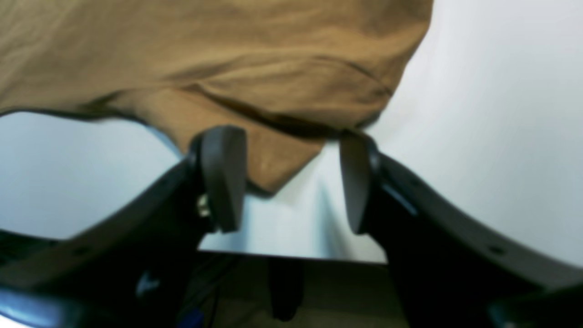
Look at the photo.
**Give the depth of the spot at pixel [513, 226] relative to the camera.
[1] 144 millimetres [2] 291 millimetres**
[1] 144 millimetres

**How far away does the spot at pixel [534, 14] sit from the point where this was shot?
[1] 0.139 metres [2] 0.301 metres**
[1] 0.139 metres

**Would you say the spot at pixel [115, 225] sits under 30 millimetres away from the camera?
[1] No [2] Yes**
[1] No

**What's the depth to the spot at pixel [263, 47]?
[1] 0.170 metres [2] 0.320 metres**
[1] 0.170 metres

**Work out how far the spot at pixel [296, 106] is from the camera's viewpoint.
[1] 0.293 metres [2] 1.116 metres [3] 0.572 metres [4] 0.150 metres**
[4] 0.150 metres

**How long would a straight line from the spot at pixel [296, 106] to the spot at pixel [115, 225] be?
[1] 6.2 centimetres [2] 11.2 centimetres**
[2] 11.2 centimetres

